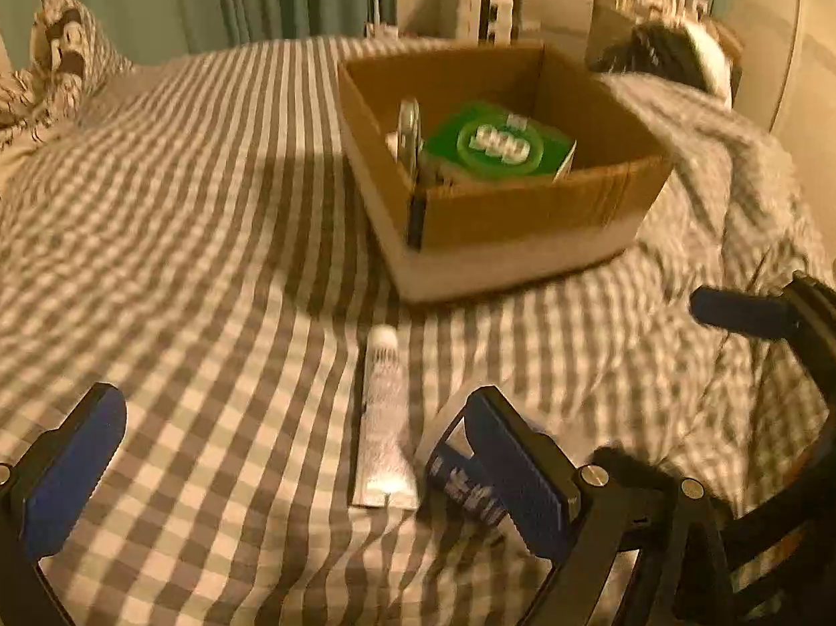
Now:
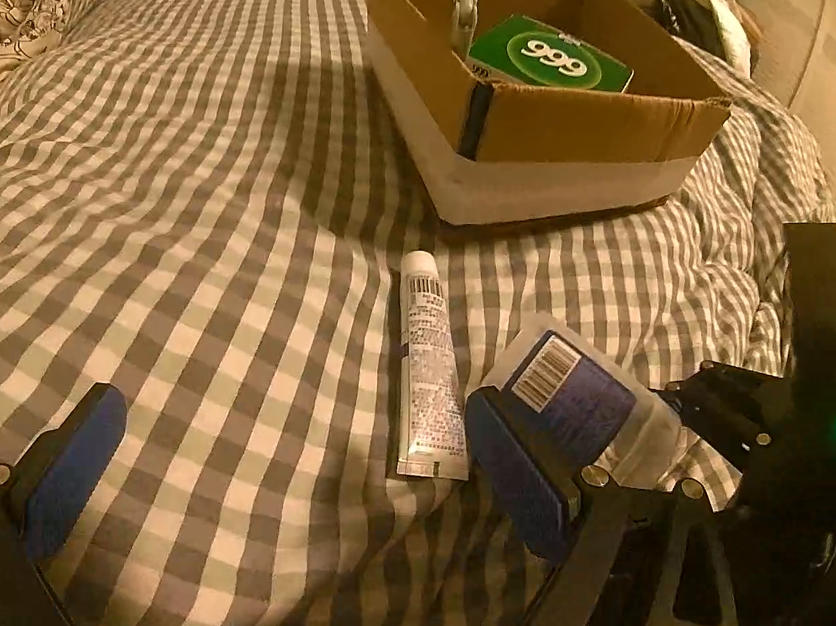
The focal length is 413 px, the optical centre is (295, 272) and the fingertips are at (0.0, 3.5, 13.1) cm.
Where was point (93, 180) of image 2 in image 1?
[112, 269]
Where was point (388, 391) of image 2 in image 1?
[351, 441]
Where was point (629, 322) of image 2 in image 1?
[575, 373]
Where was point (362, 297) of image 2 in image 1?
[331, 368]
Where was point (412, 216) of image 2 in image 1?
[380, 293]
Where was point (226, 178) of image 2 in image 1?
[222, 270]
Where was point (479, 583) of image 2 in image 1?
[432, 594]
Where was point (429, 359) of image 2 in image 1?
[382, 416]
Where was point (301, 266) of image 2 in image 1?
[282, 345]
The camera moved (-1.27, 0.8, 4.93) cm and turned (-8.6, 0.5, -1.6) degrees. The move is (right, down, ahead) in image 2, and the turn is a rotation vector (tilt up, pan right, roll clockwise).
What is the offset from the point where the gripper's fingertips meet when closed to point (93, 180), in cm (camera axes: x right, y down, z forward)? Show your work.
Match in image 1: (112, 269)
Lens distortion: too large to triangulate
Depth by eye ≈ 20.7 cm
Right of the camera ≈ -11.3 cm
Down from the camera ≈ -5.1 cm
From the fingertips = (right, down, depth) − fingertips = (-11.3, -5.1, 20.7) − (0.0, 3.5, 13.1) = (-11.3, -8.6, 7.6) cm
Would the fingertips close on that exact spot? no
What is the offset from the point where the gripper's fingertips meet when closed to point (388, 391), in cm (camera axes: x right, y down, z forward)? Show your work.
Match in image 1: (351, 441)
Lens distortion: small
Without the rotation = (351, 441) rotated by (8.6, -0.5, 1.6) degrees = (341, 374)
Disparity in x = 341 − 388 = -47 px
Pixels from centre = 341 − 295 = 46 px
Depth = (focal length × move right − pixels from centre × move ahead) / disparity = (413 × (-1.27) − 46 × 4.93) / (-47) = (-524.51 − 226.78) / (-47) = -751.29 / (-47) = 16.0 cm
Right of the camera ≈ 3.8 cm
Down from the camera ≈ 4.9 cm
From the fingertips = (right, down, depth) − fingertips = (3.8, 4.9, 16.0) − (0.0, 3.5, 13.1) = (3.8, 1.4, 2.9) cm
Would the fingertips close on that exact spot? no
